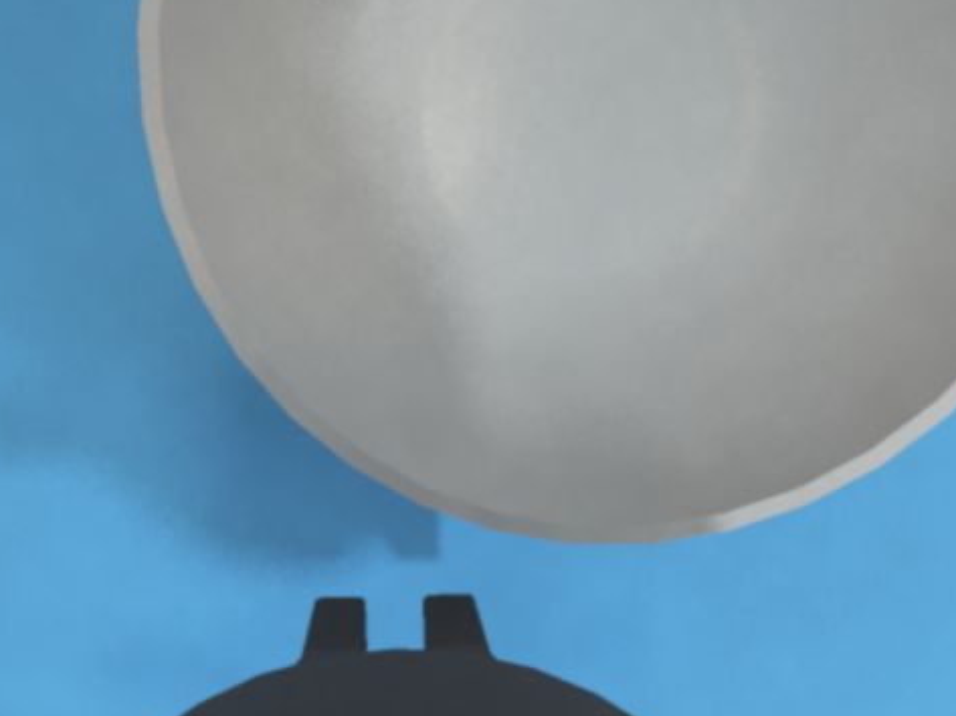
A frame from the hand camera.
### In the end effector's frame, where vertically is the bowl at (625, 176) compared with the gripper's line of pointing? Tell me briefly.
Just 0.082 meters up.

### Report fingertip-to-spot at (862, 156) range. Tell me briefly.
The spot at (862, 156) is 0.119 meters away.

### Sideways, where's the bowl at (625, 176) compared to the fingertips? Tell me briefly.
Maybe 0.045 meters to the right.

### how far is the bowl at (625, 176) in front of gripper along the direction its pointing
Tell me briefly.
Roughly 0.021 meters ahead of the tips.

